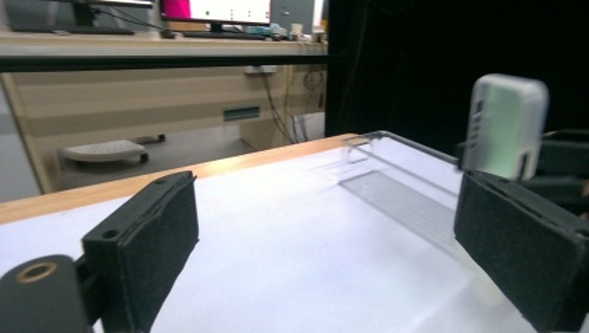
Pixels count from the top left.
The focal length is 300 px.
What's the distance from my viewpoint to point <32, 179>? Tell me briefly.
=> 4.0ft from the camera.
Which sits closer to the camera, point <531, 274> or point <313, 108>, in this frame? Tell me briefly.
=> Looks like point <531, 274>.
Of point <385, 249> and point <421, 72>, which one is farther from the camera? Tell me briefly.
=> Farther: point <421, 72>
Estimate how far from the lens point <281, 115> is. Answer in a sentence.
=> I'd say 5.8ft.
